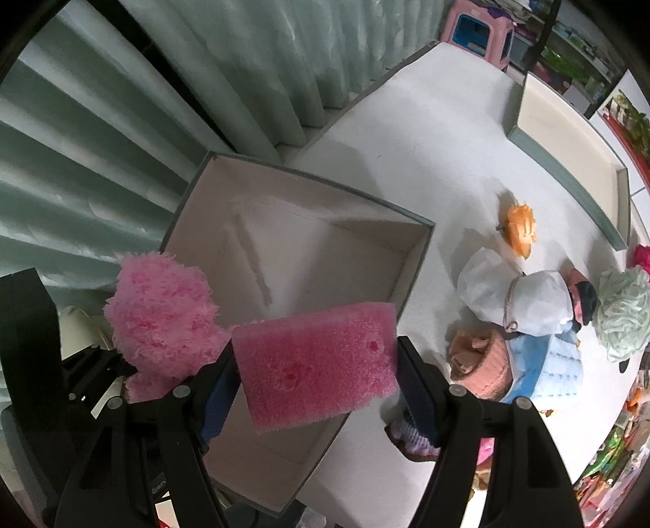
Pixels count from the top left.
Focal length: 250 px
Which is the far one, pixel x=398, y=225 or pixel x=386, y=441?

pixel x=386, y=441

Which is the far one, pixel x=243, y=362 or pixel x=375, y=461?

pixel x=375, y=461

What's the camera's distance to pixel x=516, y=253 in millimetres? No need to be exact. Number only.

226

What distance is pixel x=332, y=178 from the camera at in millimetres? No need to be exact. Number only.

277

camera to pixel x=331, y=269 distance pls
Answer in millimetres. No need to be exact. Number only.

260

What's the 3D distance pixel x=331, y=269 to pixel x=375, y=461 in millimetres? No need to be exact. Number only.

231

